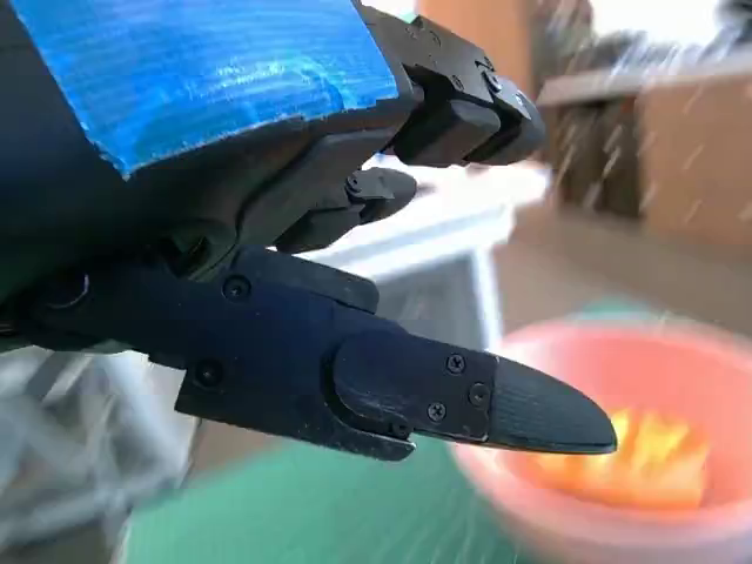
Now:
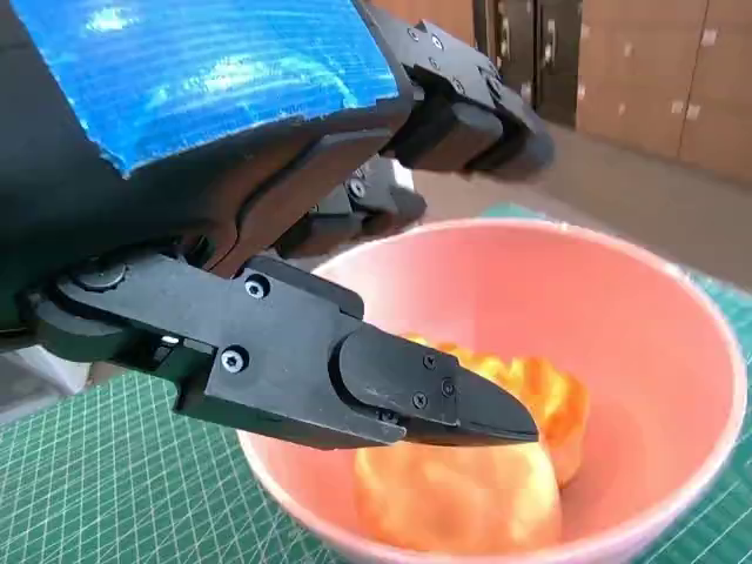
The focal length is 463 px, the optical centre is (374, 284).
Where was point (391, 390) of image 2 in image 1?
moved
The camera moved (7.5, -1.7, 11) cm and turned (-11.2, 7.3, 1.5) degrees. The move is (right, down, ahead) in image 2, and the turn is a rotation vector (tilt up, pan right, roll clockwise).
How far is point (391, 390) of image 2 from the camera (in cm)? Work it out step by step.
Match in image 1: it moved, so can't triangulate
Depth by eye ≈ 9.8 cm
